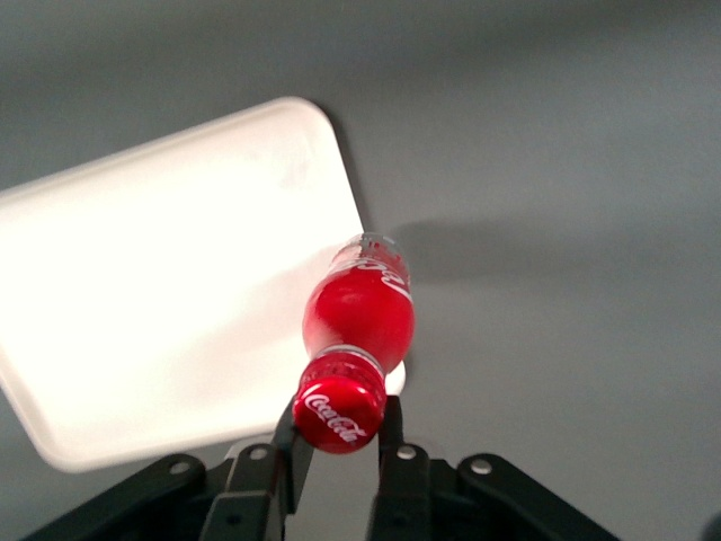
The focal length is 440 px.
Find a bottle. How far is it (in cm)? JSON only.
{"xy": [358, 320], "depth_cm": 16.8}
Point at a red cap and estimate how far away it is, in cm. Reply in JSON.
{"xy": [339, 406], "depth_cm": 12.5}
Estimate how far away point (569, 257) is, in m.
0.350
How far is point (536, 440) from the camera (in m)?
0.400
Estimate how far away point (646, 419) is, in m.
0.387
